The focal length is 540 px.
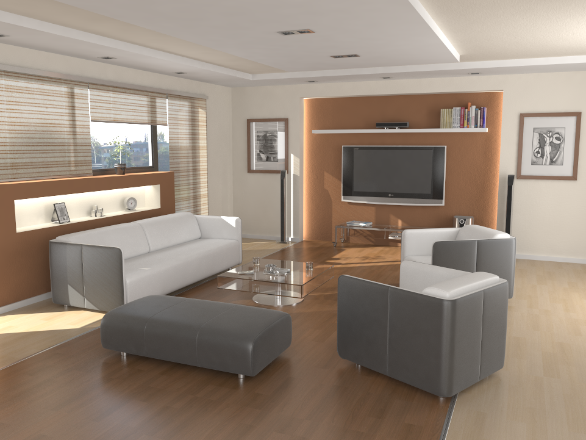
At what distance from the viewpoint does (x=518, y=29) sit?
4.83 metres

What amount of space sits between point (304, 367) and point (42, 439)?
172cm

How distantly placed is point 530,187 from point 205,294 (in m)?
4.64

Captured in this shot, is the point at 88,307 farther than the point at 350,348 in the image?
Yes

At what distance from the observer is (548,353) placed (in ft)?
13.5

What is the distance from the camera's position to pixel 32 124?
539 cm

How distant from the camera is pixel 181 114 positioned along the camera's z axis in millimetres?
7691

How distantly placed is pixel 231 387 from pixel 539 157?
18.4 ft

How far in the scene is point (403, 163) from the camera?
8162 mm

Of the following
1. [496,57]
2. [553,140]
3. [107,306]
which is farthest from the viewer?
[553,140]

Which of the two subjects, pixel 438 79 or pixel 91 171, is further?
pixel 438 79

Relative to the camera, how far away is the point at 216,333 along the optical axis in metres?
3.64

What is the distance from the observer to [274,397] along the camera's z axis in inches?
134

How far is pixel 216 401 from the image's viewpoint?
3.35 meters

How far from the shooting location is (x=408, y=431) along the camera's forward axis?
118 inches

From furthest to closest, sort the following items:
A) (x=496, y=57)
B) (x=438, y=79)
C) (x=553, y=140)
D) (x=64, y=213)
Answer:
(x=438, y=79)
(x=553, y=140)
(x=496, y=57)
(x=64, y=213)

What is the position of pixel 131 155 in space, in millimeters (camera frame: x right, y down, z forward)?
(-2143, -857, 7164)

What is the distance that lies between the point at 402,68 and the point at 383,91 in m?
0.94

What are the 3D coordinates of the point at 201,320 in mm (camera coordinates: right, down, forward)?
(-644, 704, 3814)

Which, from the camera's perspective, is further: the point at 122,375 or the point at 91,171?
the point at 91,171

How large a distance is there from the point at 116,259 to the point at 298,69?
343 cm

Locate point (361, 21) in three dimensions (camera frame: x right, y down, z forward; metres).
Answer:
(0.53, -1.53, 4.14)

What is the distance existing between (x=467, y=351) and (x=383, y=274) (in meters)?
3.23
